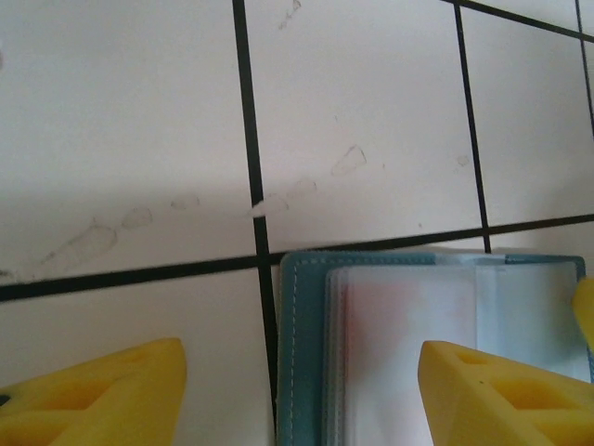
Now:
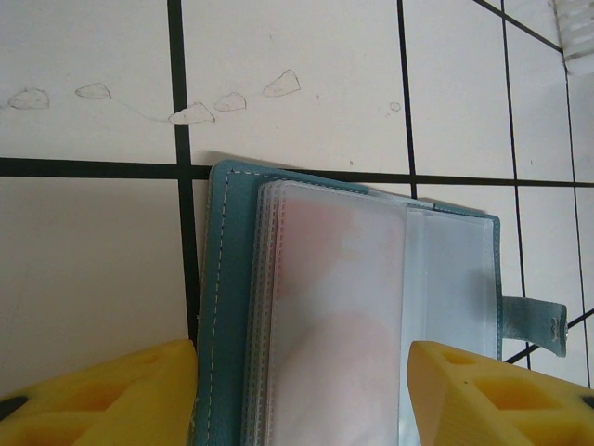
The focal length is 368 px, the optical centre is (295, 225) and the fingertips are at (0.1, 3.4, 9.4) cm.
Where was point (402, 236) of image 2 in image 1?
[472, 298]
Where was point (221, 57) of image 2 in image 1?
[291, 147]
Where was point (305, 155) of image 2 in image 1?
[374, 225]
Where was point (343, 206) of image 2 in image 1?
[408, 281]
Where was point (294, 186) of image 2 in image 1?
[359, 269]
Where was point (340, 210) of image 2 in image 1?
[404, 285]
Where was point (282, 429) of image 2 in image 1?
out of view
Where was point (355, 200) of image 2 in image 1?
[420, 272]
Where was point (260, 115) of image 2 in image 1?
[329, 194]
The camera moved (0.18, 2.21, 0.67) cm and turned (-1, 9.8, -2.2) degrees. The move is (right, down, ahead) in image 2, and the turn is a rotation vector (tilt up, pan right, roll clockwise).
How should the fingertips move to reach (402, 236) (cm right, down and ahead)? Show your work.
Same point in image 1: (472, 298)
Lens distortion: small
Corrected for the turn = (472, 298) rotated by (1, -9.8, 2.2) degrees = (397, 292)
Shift in y = 292 - 236 = 56 px
Pixels from centre = 292 - 225 = 67 px
Depth = (focal length * move down - pixels from centre * move ahead) / shift = (368 * 2.21 - 67 * 0.67) / 56 = (813.28 - 44.89) / 56 = 768.39 / 56 = 13.7 cm
Right of the camera = (x - centre x) * depth / focal length = (402 - 295) * 13.7 / 368 = 4.0 cm
Down from the camera = (y - centre y) * depth / focal length = (236 - 225) * 13.7 / 368 = 0.4 cm
Offset = (right, down, depth) - fingertips = (4.0, 0.4, 13.7) - (0.1, 3.4, 9.4) = (3.9, -3.0, 4.3) cm
Between the fingers? no
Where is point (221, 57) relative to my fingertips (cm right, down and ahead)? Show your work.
Same point in image 1: (291, 147)
Lens distortion: small
Corrected for the turn = (291, 147) rotated by (1, -9.8, 2.2) degrees = (230, 138)
Shift in y = 138 - 57 = 81 px
Pixels from centre = 138 - 225 = -87 px
Depth = (focal length * move down - pixels from centre * move ahead) / shift = (368 * 2.21 - (-87) * 0.67) / 81 = (813.28 - (-58.29)) / 81 = 871.57 / 81 = 10.8 cm
Right of the camera = (x - centre x) * depth / focal length = (221 - 295) * 10.8 / 368 = -2.2 cm
Down from the camera = (y - centre y) * depth / focal length = (57 - 225) * 10.8 / 368 = -4.9 cm
Offset = (right, down, depth) - fingertips = (-2.2, -4.9, 10.8) - (0.1, 3.4, 9.4) = (-2.3, -8.3, 1.4) cm
Between the fingers? no
